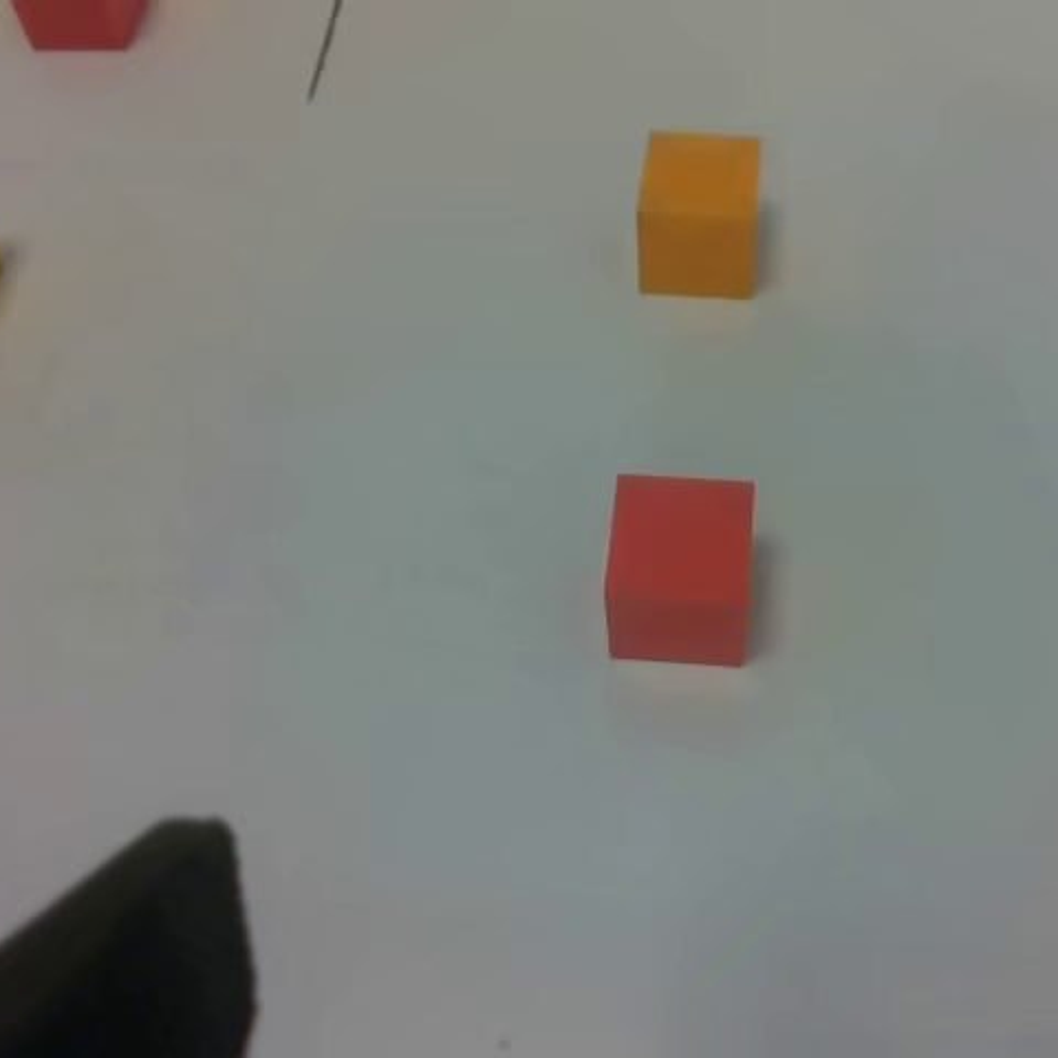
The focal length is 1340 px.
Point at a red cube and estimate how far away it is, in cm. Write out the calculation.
Pixel: (679, 545)
Opposite edges: (673, 660), (684, 479)
Apparent span = √((684 - 673)² + (660 - 479)²) = 181 px
True span ≈ 5.4 cm
Depth = focal length × true span / apparent span = 1340 × 5.4 / 181 = 40.0 cm
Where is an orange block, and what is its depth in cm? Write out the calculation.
Pixel: (699, 203)
Opposite edges: (694, 294), (700, 136)
Apparent span = √((700 - 694)² + (294 - 136)²) = 158 px
True span ≈ 5.4 cm
Depth = focal length × true span / apparent span = 1340 × 5.4 / 158 = 45.8 cm
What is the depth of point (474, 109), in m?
0.55
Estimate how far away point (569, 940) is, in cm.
35.1
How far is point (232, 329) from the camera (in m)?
0.47
